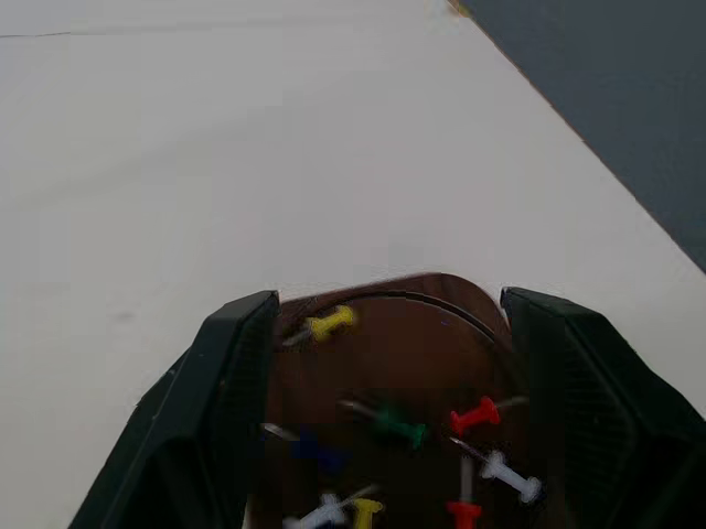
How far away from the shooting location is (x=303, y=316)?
0.149 meters

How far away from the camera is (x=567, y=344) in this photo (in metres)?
0.073

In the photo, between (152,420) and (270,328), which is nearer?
(152,420)

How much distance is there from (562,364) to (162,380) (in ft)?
0.216

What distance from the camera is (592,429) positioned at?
6.6 centimetres

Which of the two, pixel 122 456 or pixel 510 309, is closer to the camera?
pixel 122 456

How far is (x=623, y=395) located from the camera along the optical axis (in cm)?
6.2

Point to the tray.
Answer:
(381, 347)

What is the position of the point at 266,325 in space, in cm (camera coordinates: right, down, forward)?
(-1.7, 1.3, 9.1)

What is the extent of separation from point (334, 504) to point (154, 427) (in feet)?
0.241

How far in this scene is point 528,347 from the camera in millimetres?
91

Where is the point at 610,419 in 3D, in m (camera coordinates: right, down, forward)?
(0.038, 0.023, 0.063)

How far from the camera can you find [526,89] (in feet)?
0.876

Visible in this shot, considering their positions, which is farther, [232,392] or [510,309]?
[510,309]

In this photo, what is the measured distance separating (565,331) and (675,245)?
0.170 meters

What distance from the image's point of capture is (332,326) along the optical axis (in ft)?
0.484

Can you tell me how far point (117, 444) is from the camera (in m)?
0.061
